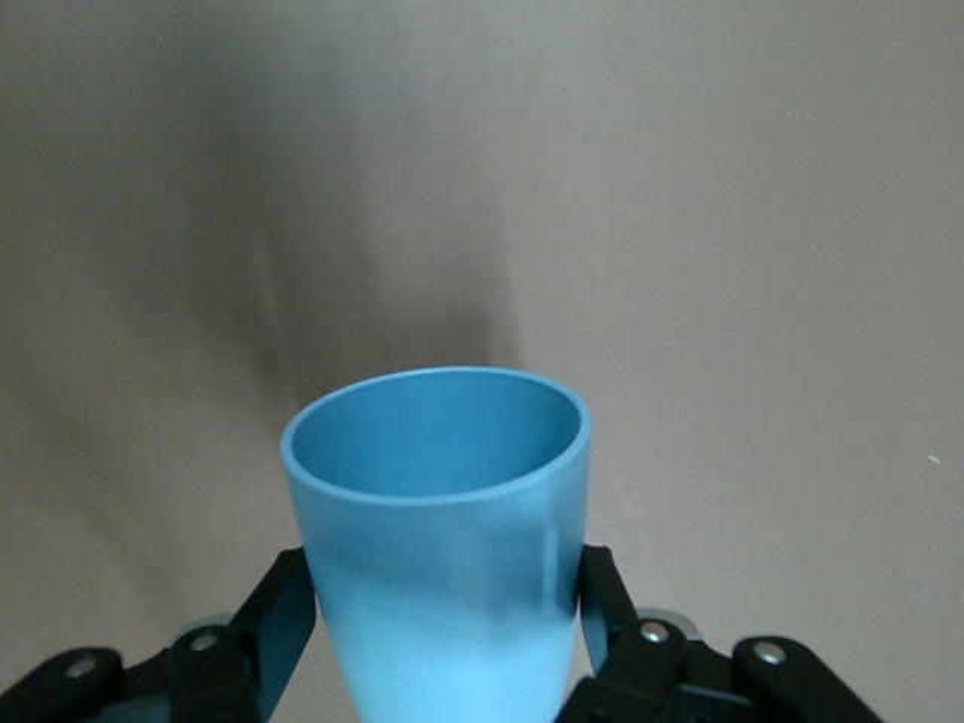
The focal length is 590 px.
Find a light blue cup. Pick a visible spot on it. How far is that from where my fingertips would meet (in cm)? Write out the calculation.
Where the fingertips would meet: pixel (447, 576), depth: about 16.4 cm
Light blue cup: pixel (437, 481), depth: about 18.8 cm
Ahead = object depth - fingertip depth = 18.8 - 16.4 = 2.4 cm
Right of the fingertips: about -0.5 cm
Down from the fingertips: about -2.2 cm
Total distance = sqrt(ahead^2 + right^2 + down^2) = sqrt(2.4^2 + (-0.5)^2 + (-2.2)^2) = 3.3 cm
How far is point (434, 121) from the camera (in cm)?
21.4
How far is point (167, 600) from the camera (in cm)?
21.9
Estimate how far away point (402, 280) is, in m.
0.218
